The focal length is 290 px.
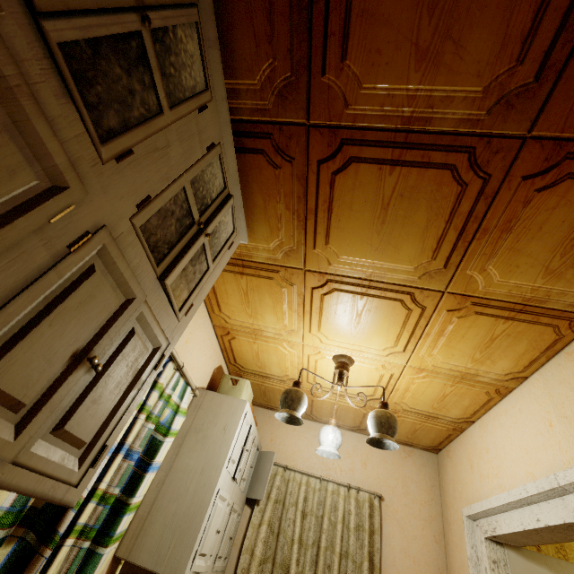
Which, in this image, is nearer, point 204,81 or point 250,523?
point 204,81

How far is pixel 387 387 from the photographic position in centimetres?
258

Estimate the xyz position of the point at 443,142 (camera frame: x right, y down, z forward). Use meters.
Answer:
(0.63, -0.58, 1.15)

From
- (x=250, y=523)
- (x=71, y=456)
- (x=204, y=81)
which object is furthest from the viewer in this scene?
(x=250, y=523)

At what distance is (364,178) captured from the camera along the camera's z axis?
4.38 ft

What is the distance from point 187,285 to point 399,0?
47.5 inches

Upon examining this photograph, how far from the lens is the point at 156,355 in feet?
3.39

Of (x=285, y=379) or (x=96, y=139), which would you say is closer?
(x=96, y=139)

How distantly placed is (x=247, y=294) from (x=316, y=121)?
1280mm

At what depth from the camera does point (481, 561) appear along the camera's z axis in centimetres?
215

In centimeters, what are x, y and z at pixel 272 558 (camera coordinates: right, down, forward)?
(-14, 254, 269)

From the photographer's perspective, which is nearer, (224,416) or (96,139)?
(96,139)

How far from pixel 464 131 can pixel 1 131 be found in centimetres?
137

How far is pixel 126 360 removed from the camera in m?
0.88

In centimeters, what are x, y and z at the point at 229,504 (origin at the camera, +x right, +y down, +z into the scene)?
(-48, 179, 237)

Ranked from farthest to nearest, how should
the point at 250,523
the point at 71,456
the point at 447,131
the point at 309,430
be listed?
1. the point at 309,430
2. the point at 250,523
3. the point at 447,131
4. the point at 71,456

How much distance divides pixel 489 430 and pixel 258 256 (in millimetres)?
2349

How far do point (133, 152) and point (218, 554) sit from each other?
2.95 meters

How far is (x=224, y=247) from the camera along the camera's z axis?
4.62 feet

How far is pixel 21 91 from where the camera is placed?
0.50 meters

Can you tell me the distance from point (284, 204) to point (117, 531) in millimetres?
2021

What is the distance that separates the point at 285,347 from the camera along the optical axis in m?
2.54

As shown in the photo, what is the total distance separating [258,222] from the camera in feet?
5.48
